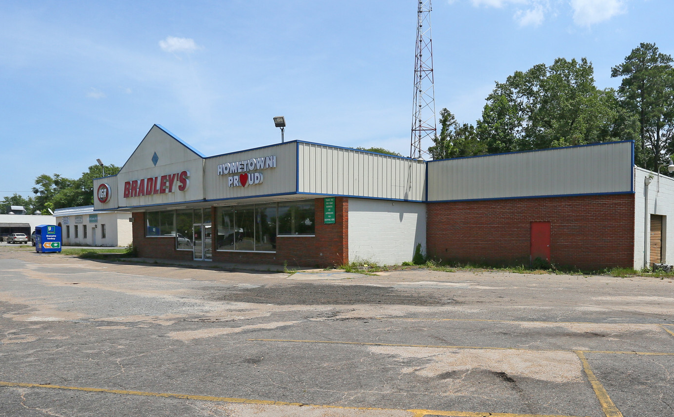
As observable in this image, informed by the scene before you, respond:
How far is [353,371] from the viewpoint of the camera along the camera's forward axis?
6.95 meters

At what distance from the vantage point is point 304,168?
22337mm

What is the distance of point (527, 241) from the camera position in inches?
928

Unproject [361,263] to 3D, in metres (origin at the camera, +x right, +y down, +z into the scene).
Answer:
(1.07, 2.40, 23.89)

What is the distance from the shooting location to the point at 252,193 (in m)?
24.3

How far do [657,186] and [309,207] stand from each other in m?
15.0

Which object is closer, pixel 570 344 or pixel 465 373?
pixel 465 373

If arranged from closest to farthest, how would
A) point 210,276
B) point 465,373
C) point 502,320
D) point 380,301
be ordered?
1. point 465,373
2. point 502,320
3. point 380,301
4. point 210,276

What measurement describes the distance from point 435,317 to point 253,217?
17.5 m

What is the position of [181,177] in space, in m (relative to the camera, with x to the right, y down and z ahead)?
(-7.91, -1.58, 28.58)

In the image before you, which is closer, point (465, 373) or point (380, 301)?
point (465, 373)

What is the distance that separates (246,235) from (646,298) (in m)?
18.8

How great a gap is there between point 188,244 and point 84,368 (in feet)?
81.3

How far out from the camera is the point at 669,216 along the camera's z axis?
76.8 feet

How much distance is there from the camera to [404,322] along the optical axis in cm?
1041

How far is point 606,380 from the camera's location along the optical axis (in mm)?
6267

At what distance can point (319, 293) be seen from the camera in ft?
50.7

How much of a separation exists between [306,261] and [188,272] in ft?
16.8

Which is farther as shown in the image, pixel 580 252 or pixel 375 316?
pixel 580 252

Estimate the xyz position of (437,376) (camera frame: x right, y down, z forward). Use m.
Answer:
(1.24, 2.06, 6.65)

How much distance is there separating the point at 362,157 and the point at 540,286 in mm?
10298

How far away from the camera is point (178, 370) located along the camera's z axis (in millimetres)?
7247

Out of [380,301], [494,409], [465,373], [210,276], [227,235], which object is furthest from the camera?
[227,235]
